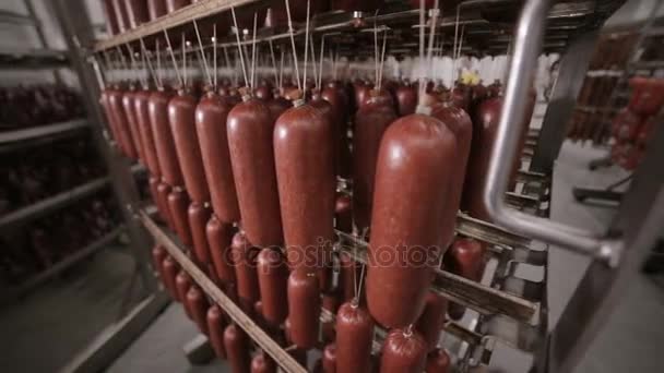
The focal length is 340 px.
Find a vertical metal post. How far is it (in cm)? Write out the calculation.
Location: (564, 100)
Edge pixels: (538, 171), (587, 32)
Size in pixels = √((587 − 538)² + (171 − 32)²) = 147 px
True size ≈ 36.0 cm
Depth = focal length × true size ÷ size in pixels = 340 × 36.0 ÷ 147 = 83.3 cm
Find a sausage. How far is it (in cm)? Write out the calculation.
Location: (407, 216)
Edge pixels: (392, 325), (423, 116)
Size in pixels = √((423 − 392)² + (325 − 116)²) = 211 px
True size ≈ 25.7 cm
Depth = focal length × true size ÷ size in pixels = 340 × 25.7 ÷ 211 = 41.4 cm
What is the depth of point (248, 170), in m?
0.529
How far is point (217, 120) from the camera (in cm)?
57.3
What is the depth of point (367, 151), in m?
0.505
